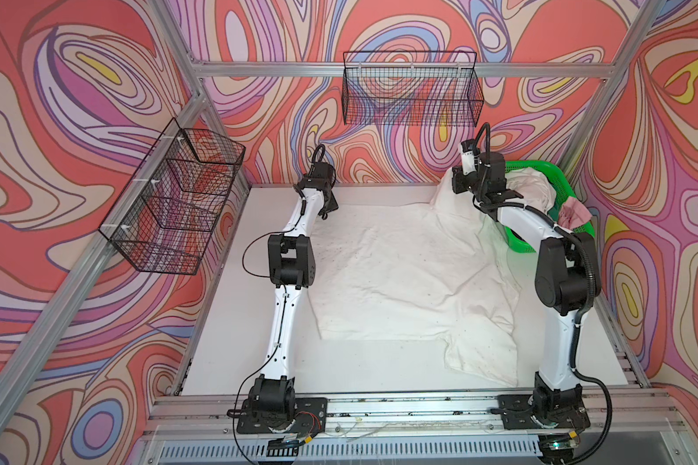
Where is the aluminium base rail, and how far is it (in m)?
(630, 432), 0.767 m
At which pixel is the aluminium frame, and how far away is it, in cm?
(556, 420), 68.8 cm
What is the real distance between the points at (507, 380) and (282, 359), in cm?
53.9
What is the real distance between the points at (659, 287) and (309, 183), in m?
0.92
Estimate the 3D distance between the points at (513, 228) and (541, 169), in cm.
58.0
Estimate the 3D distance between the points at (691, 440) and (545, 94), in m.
0.95
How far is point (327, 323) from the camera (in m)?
0.89
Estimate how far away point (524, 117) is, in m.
1.08
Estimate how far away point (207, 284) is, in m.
1.01
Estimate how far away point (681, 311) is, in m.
0.73
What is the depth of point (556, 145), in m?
1.17
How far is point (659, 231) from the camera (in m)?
0.79
